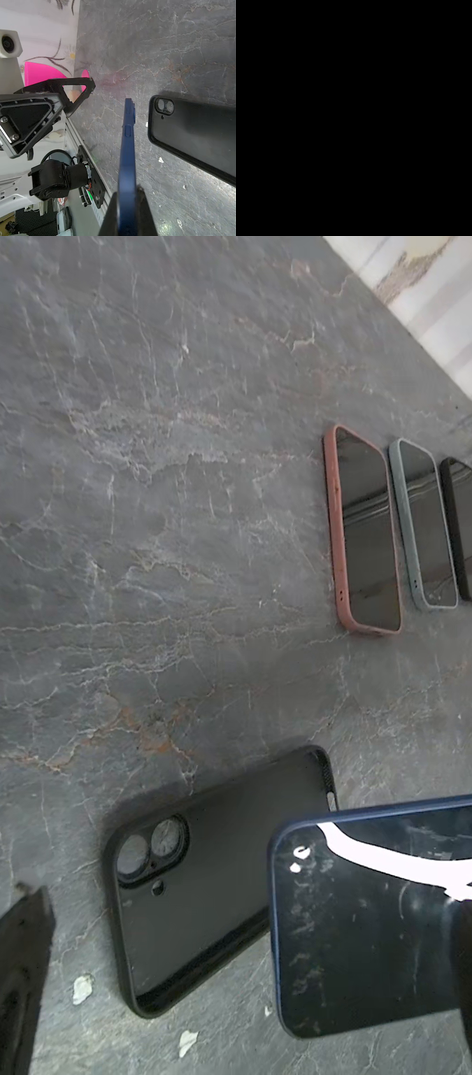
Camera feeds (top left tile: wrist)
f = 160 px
Operator: in the picture how much farther away the spot at pixel (174,84) is than the case located at (208,140)
Robot: 3.9 centimeters.
Operator: Checking: how far is the spot at pixel (23,16) from my camera right now?
Robot: 54.1 centimeters.
Operator: Which one is closer up, the spot at pixel (156,34) or the spot at pixel (123,36)?
Robot: The spot at pixel (156,34).
Operator: Check whether the spot at pixel (187,106) lies at a greater depth than the spot at pixel (228,97).
Robot: Yes.
Operator: how far away is the spot at pixel (212,52) from the camera in this shot
Robot: 17.8 centimeters.
Operator: How far off is the spot at pixel (156,34) from the case located at (208,140)?
Robot: 17.0 centimeters.
